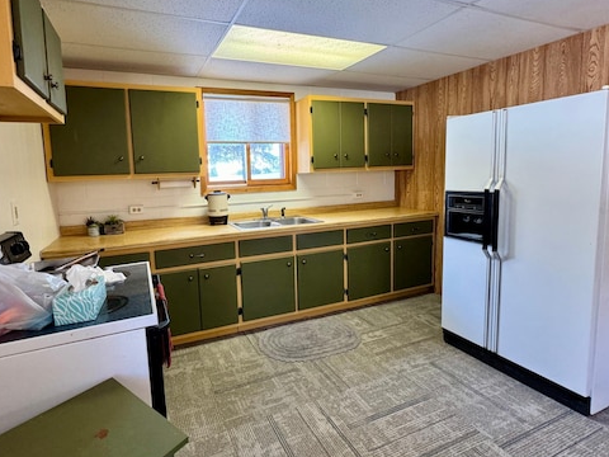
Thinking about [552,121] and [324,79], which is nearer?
[552,121]

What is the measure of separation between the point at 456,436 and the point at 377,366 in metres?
0.65

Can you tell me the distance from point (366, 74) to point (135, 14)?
2194 millimetres

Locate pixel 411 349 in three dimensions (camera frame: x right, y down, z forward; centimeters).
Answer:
(79, 91, 273)

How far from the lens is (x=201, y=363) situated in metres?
2.43

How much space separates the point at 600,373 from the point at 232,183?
2.93 meters

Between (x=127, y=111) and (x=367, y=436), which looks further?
(x=127, y=111)

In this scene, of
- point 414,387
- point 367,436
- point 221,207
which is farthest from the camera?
point 221,207

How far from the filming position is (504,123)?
2268 mm

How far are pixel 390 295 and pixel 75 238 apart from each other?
9.97ft

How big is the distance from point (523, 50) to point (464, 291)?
1.97m

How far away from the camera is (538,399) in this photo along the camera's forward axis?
2256 mm

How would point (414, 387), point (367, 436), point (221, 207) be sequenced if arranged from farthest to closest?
point (221, 207) → point (414, 387) → point (367, 436)

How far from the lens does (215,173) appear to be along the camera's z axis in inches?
126

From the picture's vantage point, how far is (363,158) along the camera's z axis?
11.7ft

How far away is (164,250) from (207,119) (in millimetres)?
1383

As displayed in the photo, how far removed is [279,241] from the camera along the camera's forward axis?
9.53 feet

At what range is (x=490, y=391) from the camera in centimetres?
229

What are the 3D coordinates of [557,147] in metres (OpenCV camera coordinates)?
(1.42, -0.47, 2.05)

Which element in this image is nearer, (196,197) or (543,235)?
(543,235)

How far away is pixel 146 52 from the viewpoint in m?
2.23

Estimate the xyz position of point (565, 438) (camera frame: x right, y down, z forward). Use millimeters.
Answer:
(1298, 1053, 1943)

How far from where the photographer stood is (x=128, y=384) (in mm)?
1136
